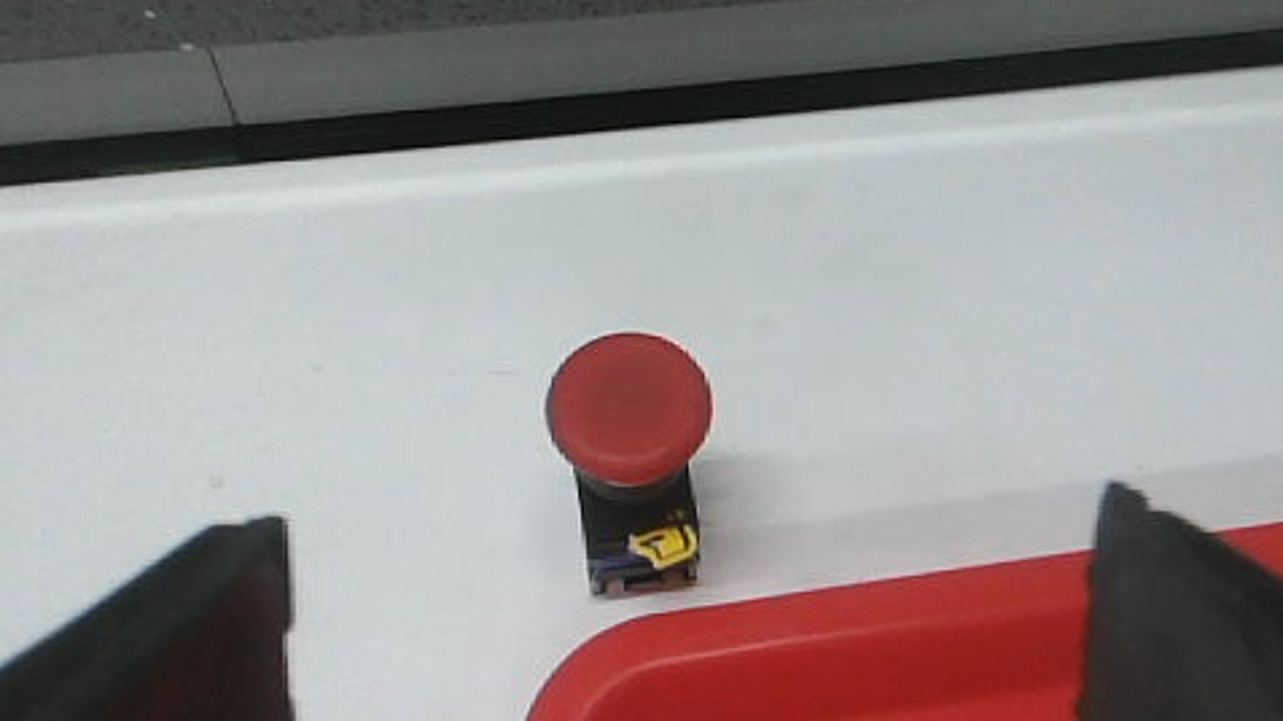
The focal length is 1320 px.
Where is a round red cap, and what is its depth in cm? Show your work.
Position in the image: (625, 402)
Edge pixels: (547, 410), (711, 410)
Size in the image = 711 - 547 = 164 px
Actual size ≈ 3.8 cm
Distance = focal length * actual size / size in the image = 1320 * 3.8 / 164 = 30.6 cm
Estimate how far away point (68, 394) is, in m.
0.386
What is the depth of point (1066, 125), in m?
0.455
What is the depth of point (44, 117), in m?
0.420
